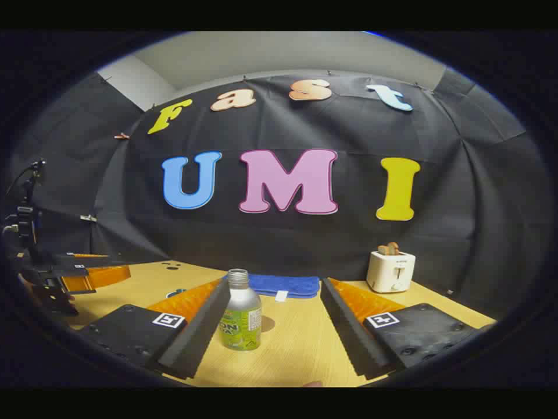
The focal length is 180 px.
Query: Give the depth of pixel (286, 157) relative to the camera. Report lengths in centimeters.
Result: about 63.5 cm
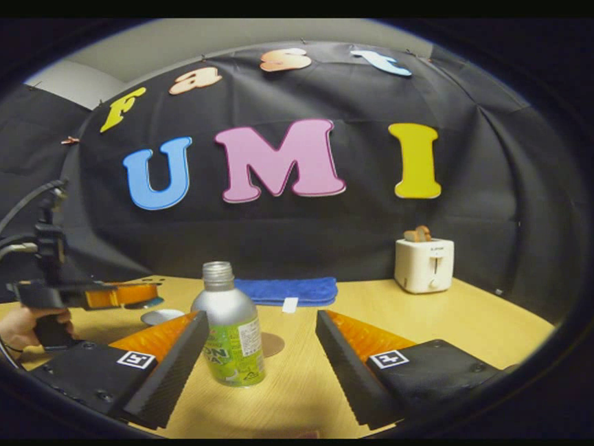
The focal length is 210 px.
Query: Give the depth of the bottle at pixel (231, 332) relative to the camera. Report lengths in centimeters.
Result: about 16.2 cm
